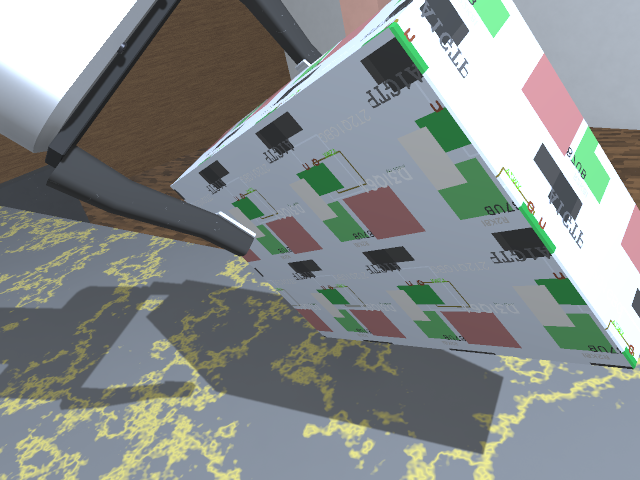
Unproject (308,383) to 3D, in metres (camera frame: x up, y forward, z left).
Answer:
(-0.109, 0.367, 0.009)

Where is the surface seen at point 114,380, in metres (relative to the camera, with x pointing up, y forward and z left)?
(-0.122, 0.421, 0.179)

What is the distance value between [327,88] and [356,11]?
2.222m

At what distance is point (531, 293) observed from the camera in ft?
0.633

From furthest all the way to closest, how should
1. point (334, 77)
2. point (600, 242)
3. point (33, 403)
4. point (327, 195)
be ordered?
point (33, 403) > point (327, 195) > point (600, 242) > point (334, 77)

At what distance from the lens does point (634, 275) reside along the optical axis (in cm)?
19.9

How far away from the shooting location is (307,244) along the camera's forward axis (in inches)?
10.81

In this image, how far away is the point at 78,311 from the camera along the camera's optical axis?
547mm

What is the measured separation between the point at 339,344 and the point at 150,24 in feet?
0.910

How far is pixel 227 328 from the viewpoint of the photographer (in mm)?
454

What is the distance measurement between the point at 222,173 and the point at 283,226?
0.045m

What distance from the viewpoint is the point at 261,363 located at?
0.399 m

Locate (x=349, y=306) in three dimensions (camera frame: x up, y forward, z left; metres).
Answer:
(-0.042, 0.307, -0.019)

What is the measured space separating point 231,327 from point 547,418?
274 millimetres

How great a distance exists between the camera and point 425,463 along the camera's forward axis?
0.287 m

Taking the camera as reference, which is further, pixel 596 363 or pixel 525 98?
pixel 596 363

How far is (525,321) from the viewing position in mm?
210

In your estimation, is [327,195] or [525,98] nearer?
[525,98]

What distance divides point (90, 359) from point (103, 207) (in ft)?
1.041

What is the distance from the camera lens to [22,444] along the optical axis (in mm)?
376

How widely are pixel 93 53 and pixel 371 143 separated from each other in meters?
0.109

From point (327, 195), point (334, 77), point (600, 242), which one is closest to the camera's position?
point (334, 77)

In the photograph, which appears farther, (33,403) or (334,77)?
(33,403)
